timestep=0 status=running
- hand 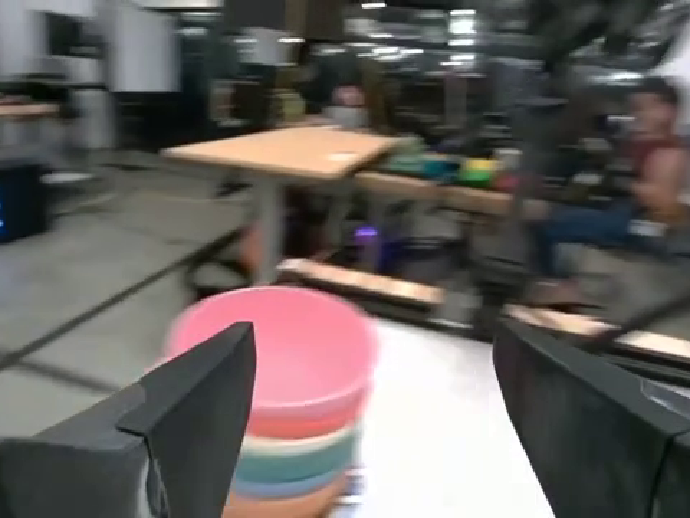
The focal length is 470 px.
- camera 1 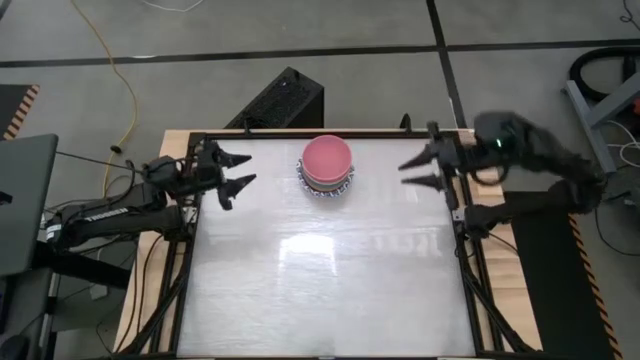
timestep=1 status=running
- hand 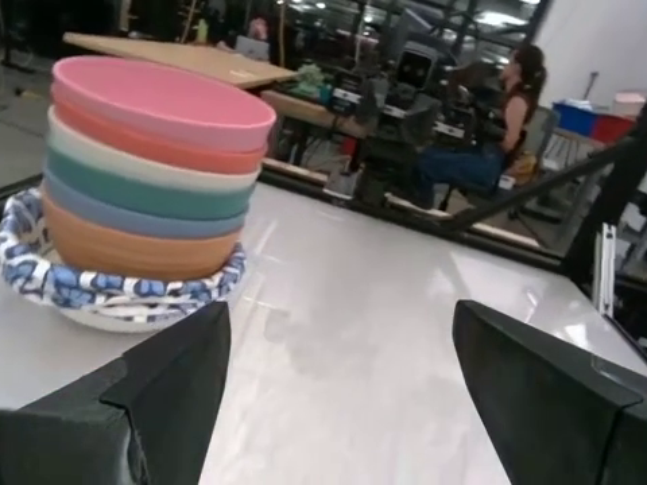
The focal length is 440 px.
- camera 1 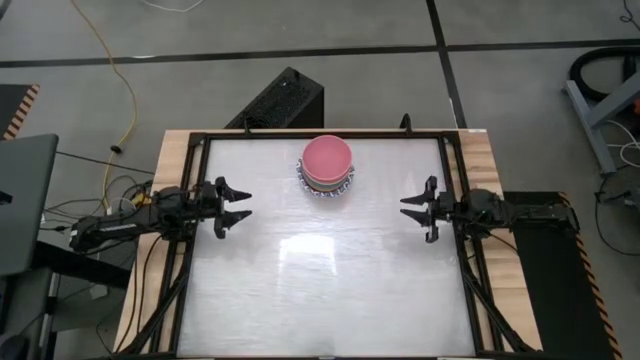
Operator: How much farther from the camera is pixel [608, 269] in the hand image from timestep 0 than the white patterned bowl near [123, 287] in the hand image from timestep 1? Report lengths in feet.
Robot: 10.2
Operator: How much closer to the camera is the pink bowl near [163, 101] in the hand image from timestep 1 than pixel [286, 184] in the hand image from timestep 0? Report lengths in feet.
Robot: 6.1
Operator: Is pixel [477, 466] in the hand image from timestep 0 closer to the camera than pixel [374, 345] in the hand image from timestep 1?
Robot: No.
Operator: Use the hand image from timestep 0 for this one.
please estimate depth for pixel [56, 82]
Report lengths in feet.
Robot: 11.4
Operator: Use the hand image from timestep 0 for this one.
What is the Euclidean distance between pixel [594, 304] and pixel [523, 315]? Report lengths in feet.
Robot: 7.4
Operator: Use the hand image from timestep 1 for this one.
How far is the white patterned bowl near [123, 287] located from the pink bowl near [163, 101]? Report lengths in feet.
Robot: 0.4
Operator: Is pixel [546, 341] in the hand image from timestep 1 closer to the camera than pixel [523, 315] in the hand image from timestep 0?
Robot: Yes.
